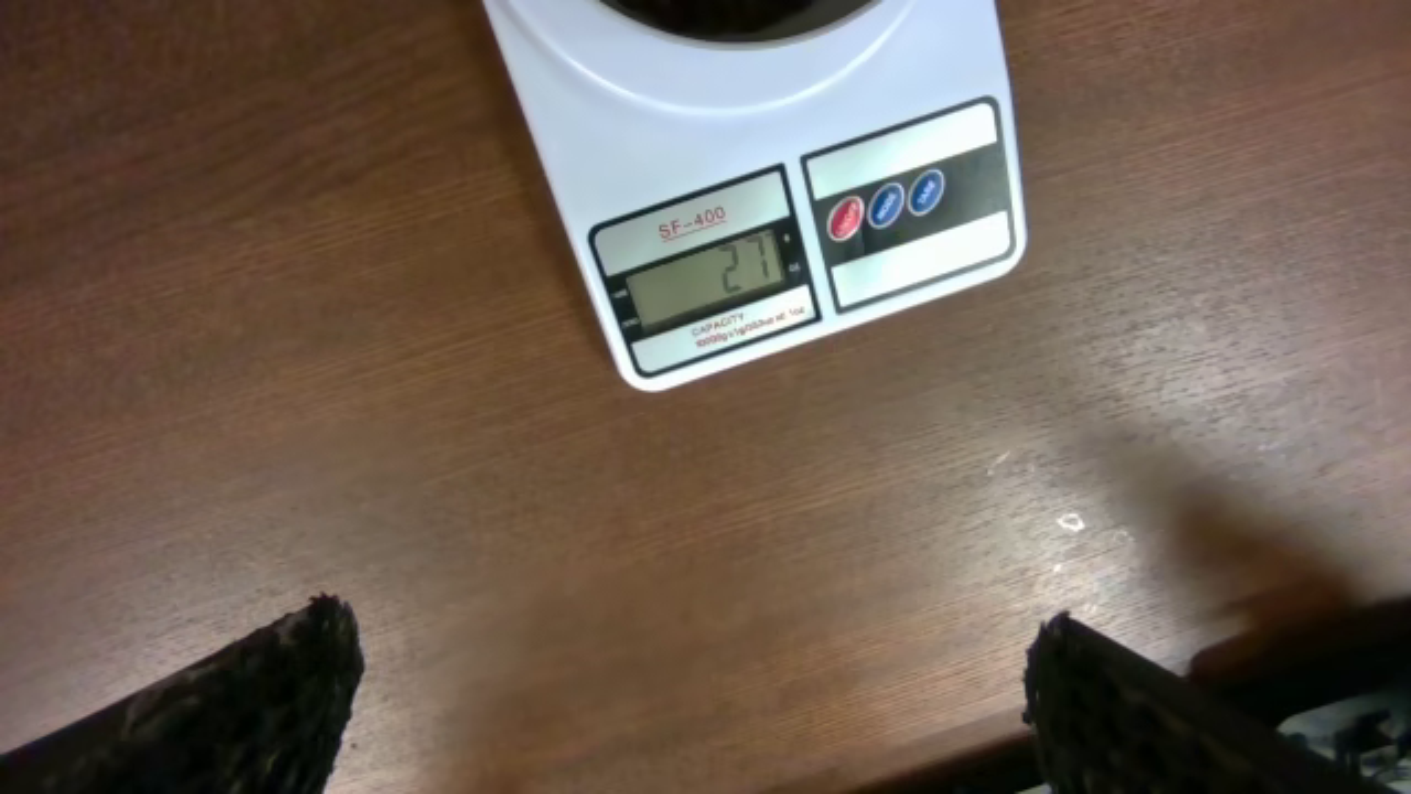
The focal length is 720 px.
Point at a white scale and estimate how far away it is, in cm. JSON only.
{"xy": [781, 173], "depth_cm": 23.4}
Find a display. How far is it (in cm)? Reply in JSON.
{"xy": [728, 272], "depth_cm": 24.4}
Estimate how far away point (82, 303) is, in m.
0.245
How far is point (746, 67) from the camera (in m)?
0.213
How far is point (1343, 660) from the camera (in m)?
0.331
